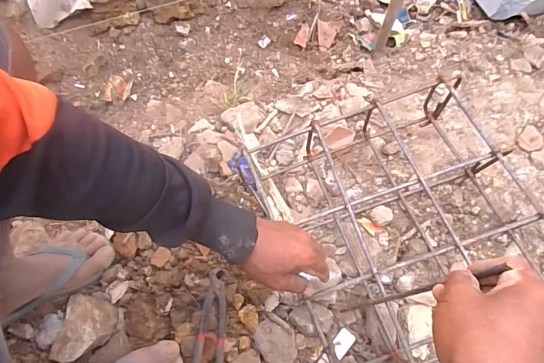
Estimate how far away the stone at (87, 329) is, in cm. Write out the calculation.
Edge pixels: (93, 295), (66, 362)
True span ≈ 12.4 cm
Apparent span = √((93 - 66)² + (362 - 295)²) = 72 px
Focal length ≈ 370 px
Depth = focal length · true span / apparent span = 370 · 12.4 / 72 = 63.7 cm
